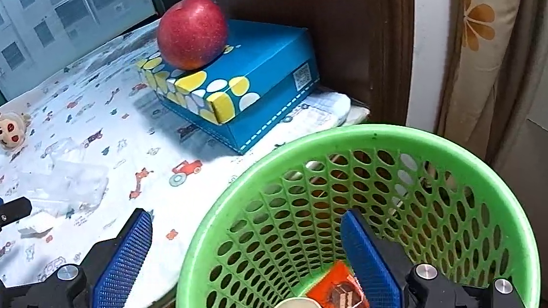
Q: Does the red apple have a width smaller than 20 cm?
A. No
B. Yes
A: B.
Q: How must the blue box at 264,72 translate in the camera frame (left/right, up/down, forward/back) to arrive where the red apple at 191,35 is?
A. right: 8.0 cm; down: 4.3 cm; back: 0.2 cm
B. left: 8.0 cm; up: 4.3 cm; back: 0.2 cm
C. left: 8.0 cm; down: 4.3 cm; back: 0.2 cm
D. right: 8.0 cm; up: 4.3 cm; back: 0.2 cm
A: B.
